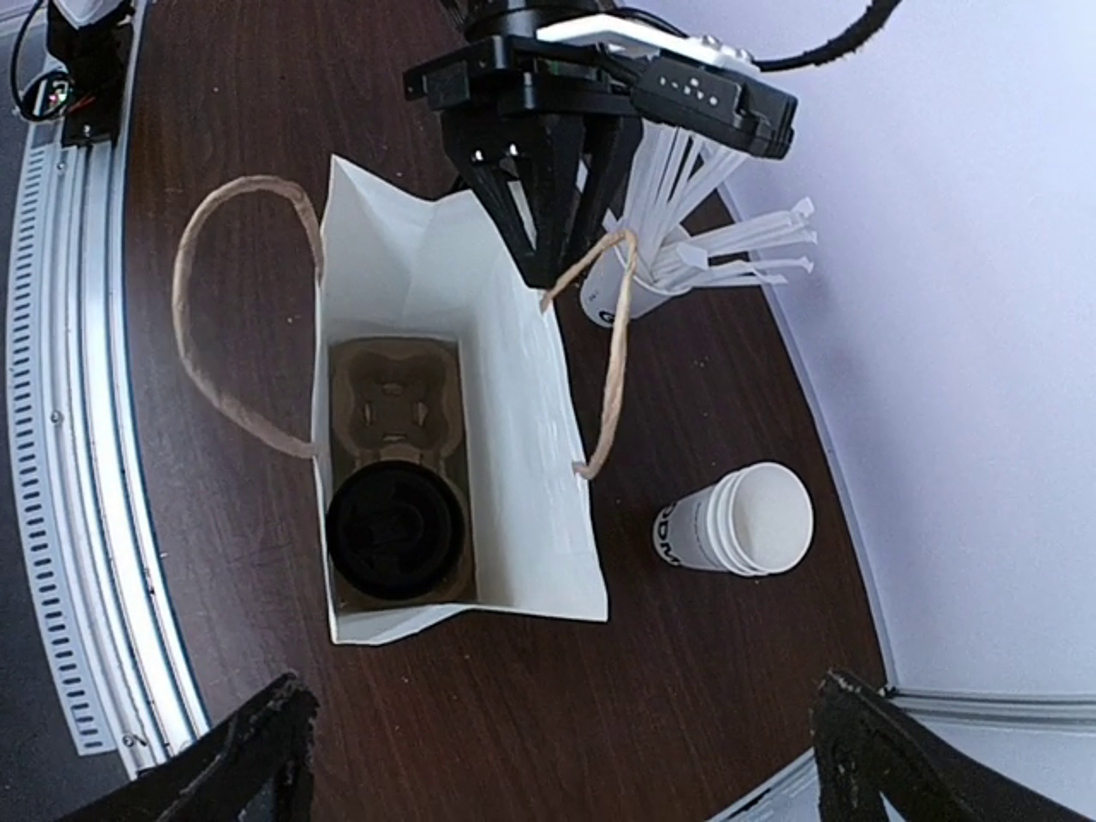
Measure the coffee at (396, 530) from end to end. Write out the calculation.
True size ≈ 8.8 cm
Opposite edges: (396, 461), (396, 600)
Size in pixels = 600 - 461 = 139 px
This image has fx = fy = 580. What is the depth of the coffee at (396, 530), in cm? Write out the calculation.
Distance from the camera = focal length × true size / size in pixels = 580 × 8.8 / 139 = 36.7 cm
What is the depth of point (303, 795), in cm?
8.2
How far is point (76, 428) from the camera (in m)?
0.37
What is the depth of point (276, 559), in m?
0.42
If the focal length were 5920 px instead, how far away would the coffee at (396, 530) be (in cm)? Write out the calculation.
Distance from the camera = focal length × true size / size in pixels = 5920 × 8.8 / 139 = 374.8 cm
